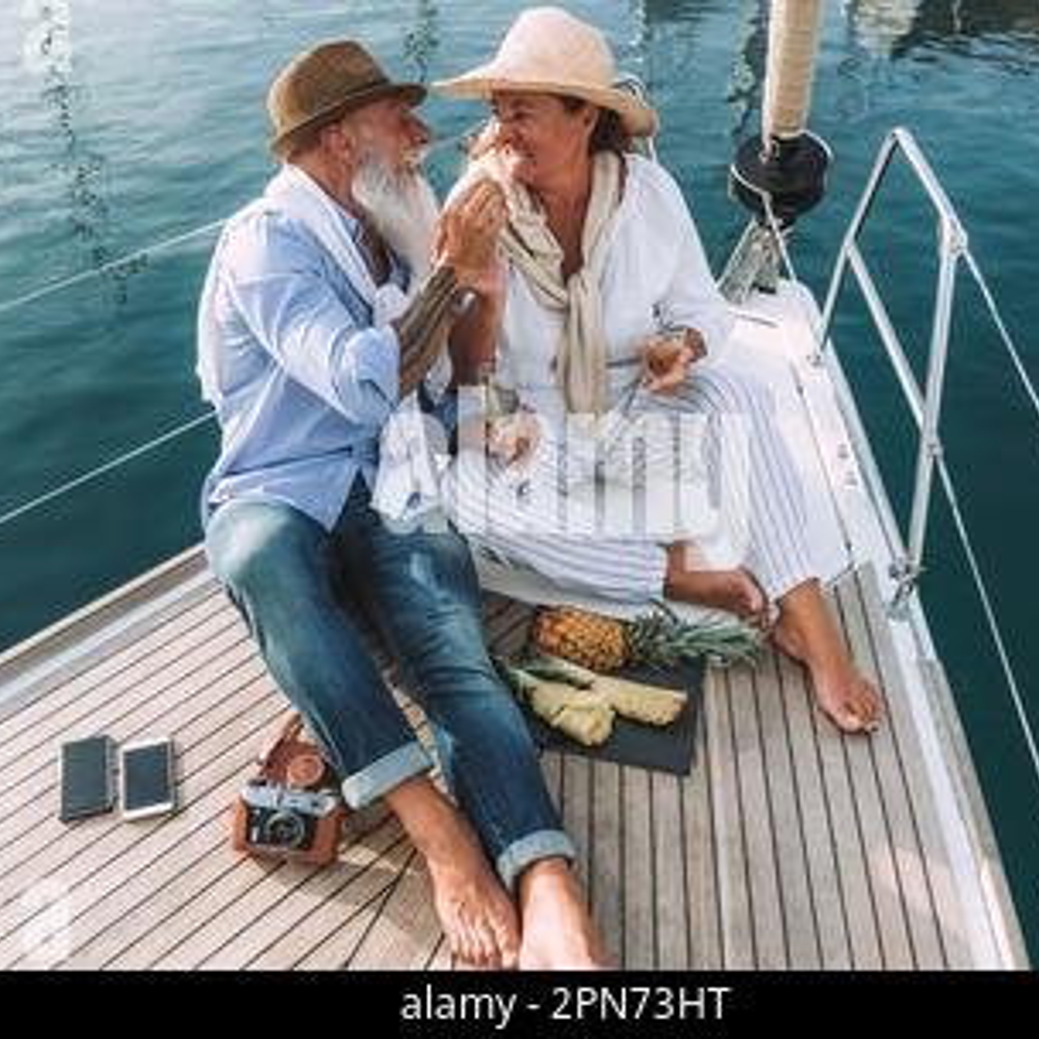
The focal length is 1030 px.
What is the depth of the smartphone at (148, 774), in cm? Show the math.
Edge pixels: (149, 740), (149, 818)
Real span parallel to the image plane ≈ 22.7 cm
Span in pixels = 818 - 740 = 78 px
Depth = focal length · real span / span in pixels = 1030 · 22.7 / 78 = 299.8 cm
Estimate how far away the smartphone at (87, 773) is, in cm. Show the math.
Edge pixels: (88, 735), (85, 820)
Real span parallel to the image plane ≈ 24.7 cm
Span in pixels = √((88 - 85)² + (820 - 735)²) = 85 px
Depth = focal length · real span / span in pixels = 1030 · 24.7 / 85 = 299.3 cm
